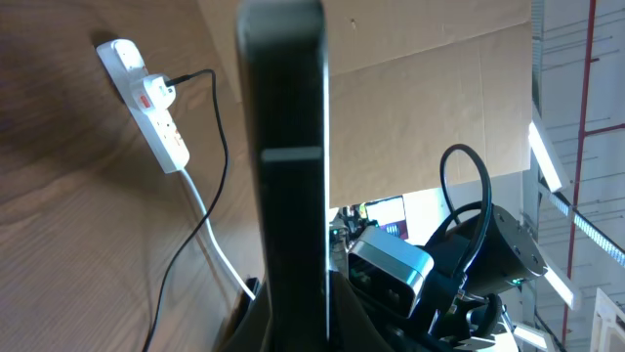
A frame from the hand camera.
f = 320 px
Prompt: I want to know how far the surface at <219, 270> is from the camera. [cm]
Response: 61.7 cm

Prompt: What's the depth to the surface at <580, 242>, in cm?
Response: 353.8 cm

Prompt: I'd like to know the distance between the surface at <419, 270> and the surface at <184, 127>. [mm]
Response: 550 mm

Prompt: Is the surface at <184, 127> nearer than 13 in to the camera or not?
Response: no

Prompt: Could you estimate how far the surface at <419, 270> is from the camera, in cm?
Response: 17.3 cm

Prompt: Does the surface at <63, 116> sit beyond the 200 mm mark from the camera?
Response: yes

